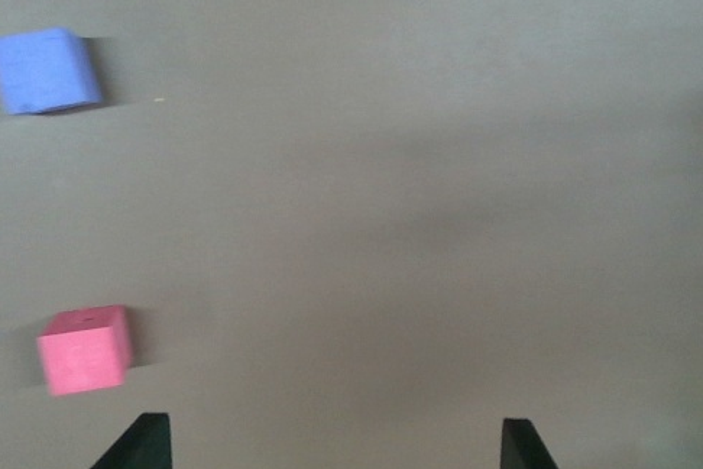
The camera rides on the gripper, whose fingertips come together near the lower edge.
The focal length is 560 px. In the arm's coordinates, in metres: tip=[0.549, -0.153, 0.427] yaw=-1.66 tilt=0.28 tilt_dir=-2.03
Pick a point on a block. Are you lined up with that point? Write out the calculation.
Block: at (41, 68)
Spot straight below the gripper: (251, 223)
Error right in the picture ≈ -0.163 m
Error up in the picture ≈ 0.145 m
Picture right, in the arm's axes = (cos(yaw), sin(yaw)) = (cos(-1.66), sin(-1.66)) = (-0.089, -0.996)
Picture up, in the arm's axes = (-sin(yaw), cos(yaw)) = (0.996, -0.089)
Move = error right * picture right + error up * picture up = -0.163 * (-0.089, -0.996) + 0.145 * (0.996, -0.089) = (0.159, 0.149) m
Target = tip + move = (0.549, -0.153) + (0.159, 0.149) = (0.708, -0.004) m
Distance to move = sqrt(0.159^2 + 0.149^2) = 0.218 m
Lined up (within 0.02 m)? 0.218 >= 0.02, so no
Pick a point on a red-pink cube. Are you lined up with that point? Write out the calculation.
Red-pink cube: at (86, 353)
Spot straight below the gripper: (251, 223)
Error right in the picture ≈ -0.156 m
Error up in the picture ≈ -0.103 m
Picture right, in the arm's axes = (cos(yaw), sin(yaw)) = (cos(-1.66), sin(-1.66)) = (-0.089, -0.996)
Picture up, in the arm's axes = (-sin(yaw), cos(yaw)) = (0.996, -0.089)
Move = error right * picture right + error up * picture up = -0.156 * (-0.089, -0.996) + (-0.103) * (0.996, -0.089) = (-0.089, 0.165) m
Target = tip + move = (0.549, -0.153) + (-0.089, 0.165) = (0.460, 0.012) m
Distance to move = sqrt((-0.089)^2 + 0.165^2) = 0.187 m
Lined up (within 0.02 m)? 0.187 >= 0.02, so no
